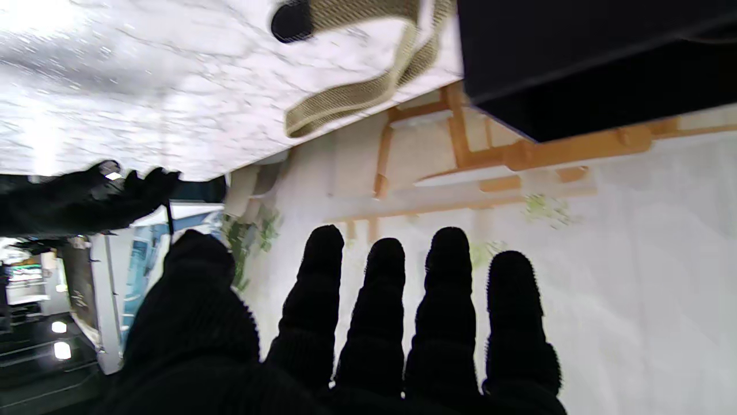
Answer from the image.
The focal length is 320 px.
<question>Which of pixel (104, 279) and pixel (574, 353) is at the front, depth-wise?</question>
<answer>Pixel (574, 353), I think.</answer>
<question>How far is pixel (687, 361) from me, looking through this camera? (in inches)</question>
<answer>About 14.6 inches from the camera.</answer>
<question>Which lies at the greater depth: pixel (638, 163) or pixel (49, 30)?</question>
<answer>Looks like pixel (638, 163).</answer>
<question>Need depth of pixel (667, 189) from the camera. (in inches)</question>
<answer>Maybe 15.4 inches.</answer>
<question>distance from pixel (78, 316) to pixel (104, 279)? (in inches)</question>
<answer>That's roughly 34.3 inches.</answer>
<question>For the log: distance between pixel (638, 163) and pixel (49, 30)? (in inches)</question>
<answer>Just about 25.9 inches.</answer>
